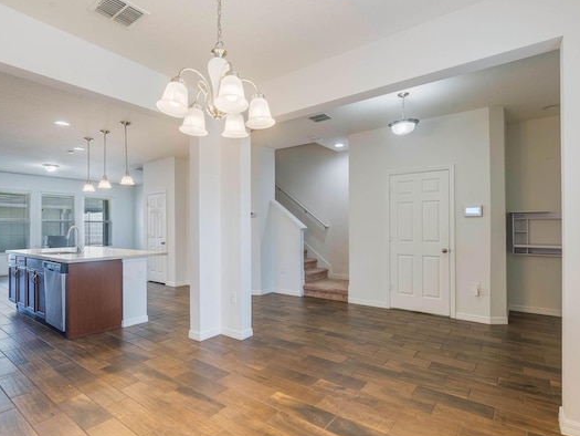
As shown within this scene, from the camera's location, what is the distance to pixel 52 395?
2.33m

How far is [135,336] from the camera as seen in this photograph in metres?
3.66

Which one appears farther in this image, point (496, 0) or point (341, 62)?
point (341, 62)

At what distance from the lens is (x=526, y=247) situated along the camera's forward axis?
4843mm

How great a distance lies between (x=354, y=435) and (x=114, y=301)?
3.27 meters

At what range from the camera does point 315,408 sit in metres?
2.24

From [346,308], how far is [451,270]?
5.18 ft

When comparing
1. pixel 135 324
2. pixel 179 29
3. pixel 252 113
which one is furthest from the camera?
pixel 135 324

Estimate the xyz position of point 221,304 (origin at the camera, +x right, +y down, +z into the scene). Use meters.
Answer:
(-0.83, 1.04, 3.82)

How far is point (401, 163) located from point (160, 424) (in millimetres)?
4441

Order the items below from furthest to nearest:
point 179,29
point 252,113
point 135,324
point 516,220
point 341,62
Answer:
point 516,220 → point 135,324 → point 341,62 → point 179,29 → point 252,113

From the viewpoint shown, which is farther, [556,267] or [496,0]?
[556,267]

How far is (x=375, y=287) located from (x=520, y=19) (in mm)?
3778

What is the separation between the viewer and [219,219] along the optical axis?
3838mm

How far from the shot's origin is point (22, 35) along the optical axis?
7.50ft

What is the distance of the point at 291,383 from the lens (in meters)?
2.60

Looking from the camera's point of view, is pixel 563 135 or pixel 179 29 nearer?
pixel 563 135

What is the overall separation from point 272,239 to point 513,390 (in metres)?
4.31

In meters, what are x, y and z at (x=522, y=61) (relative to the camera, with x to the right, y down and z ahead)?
(2.13, -1.44, 3.14)

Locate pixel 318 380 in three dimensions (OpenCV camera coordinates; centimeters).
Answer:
(23, 134, 267)

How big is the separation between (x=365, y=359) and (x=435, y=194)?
2701 mm

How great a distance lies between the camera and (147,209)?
7.63 meters

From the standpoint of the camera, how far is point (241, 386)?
2.54 meters
